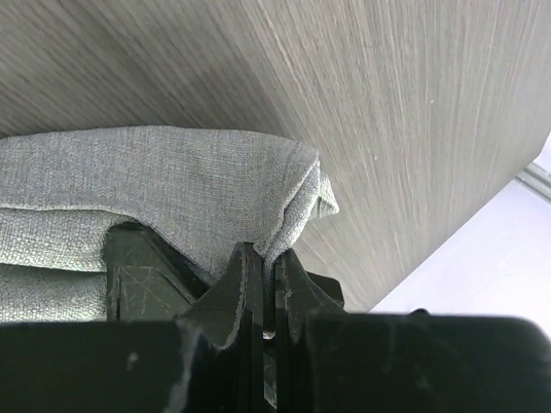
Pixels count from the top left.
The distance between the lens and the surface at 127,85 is 16.0 cm.
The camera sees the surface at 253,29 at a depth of 17.9 cm.
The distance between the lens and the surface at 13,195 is 13.7 cm.
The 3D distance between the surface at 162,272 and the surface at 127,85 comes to 7.8 cm.
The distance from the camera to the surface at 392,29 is 23.7 cm.
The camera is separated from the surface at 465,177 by 51.6 cm.
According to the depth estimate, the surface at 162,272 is 13.3 cm from the camera.
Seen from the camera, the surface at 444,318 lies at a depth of 3.5 cm.
